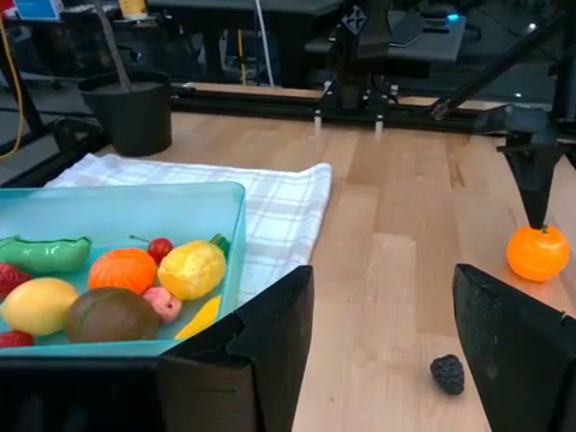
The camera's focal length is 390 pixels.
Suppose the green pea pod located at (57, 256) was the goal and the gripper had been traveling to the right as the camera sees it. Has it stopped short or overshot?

Overshot.

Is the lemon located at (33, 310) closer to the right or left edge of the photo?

Left.

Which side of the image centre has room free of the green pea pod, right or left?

Right.

